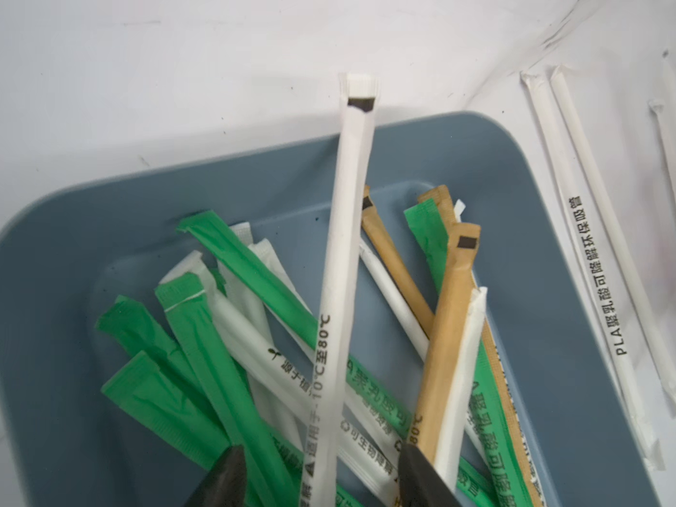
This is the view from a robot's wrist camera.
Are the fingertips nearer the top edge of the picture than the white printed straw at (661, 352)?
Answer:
no
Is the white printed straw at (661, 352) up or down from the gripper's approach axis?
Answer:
down
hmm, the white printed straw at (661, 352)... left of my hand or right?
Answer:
right
